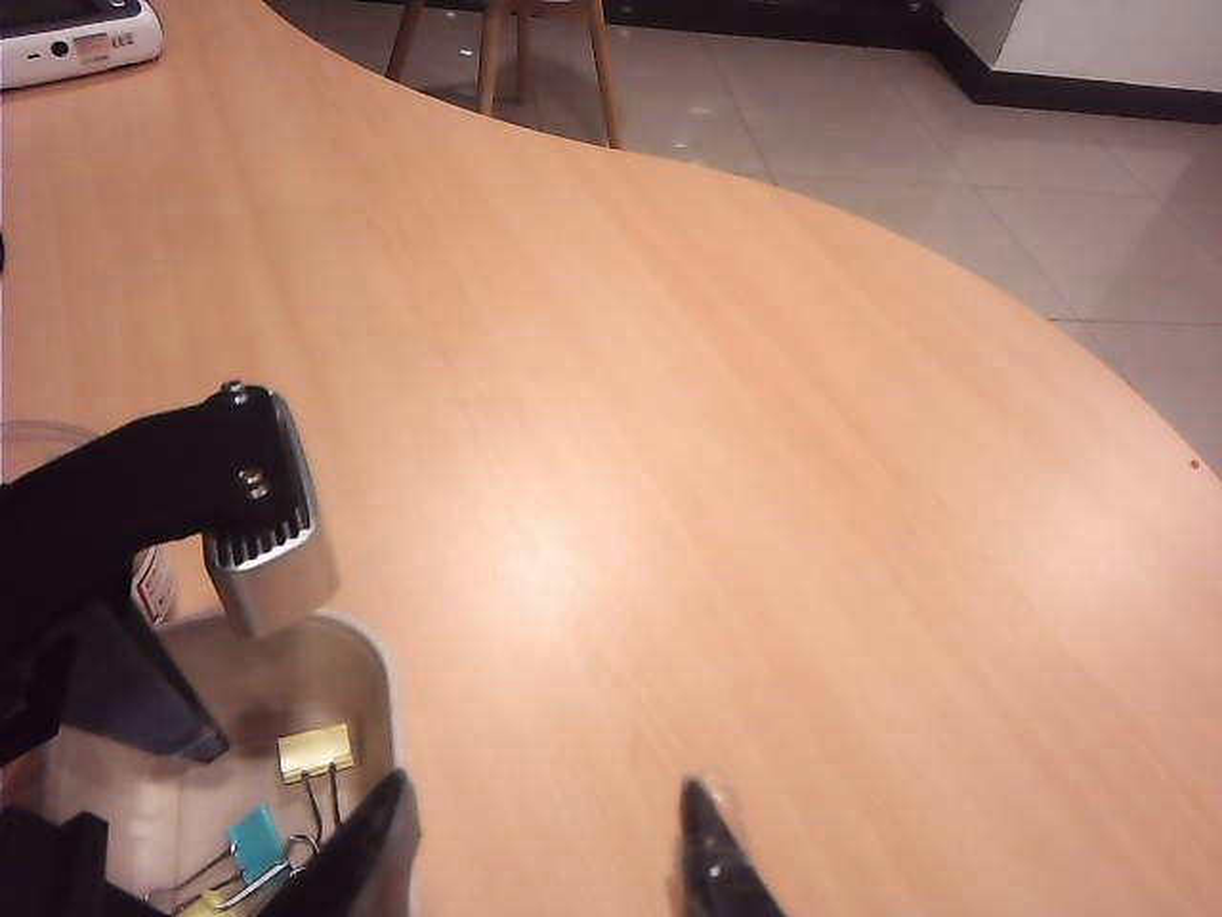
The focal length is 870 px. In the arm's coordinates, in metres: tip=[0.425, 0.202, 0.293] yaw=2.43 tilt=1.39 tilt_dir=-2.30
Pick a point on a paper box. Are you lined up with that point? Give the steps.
Paper box: pixel (371, 661)
Spot straight below the gripper: below the picture
Error right in the picture ≈ -0.069 m
Error up in the picture ≈ 0.145 m
Picture right, in the arm's axes = (cos(yaw), sin(yaw)) = (cos(2.43), sin(2.43)) = (-0.757, 0.653)
Picture up, in the arm's axes = (-sin(yaw), cos(yaw)) = (-0.653, -0.757)
Move = error right × picture right + error up × picture up = -0.069 × (-0.757, 0.653) + 0.145 × (-0.653, -0.757) = (-0.042, -0.155) m
Goal = tip + move = (0.425, 0.202) + (-0.042, -0.155) = (0.383, 0.047) m
Length of the move = √((-0.042)² + (-0.155)²) = 0.161 m
Lined up (within 0.02 m)? 0.161 ≥ 0.02, so no
